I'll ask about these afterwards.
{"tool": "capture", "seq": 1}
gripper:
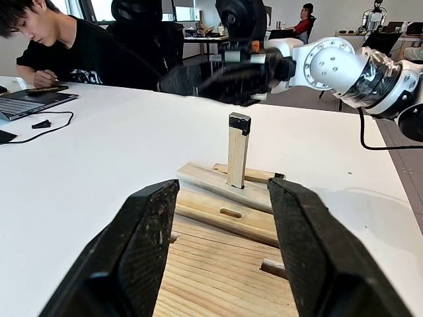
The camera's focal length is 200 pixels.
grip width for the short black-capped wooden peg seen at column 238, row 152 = 25 mm.
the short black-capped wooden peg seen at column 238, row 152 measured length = 109 mm.
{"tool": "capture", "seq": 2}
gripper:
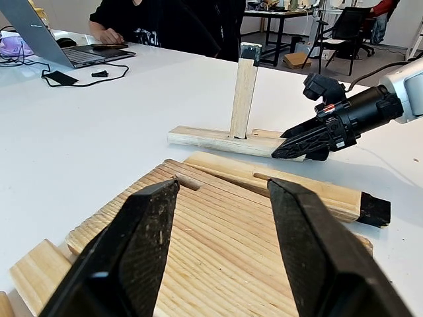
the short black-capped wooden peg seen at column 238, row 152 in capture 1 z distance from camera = 278 mm.
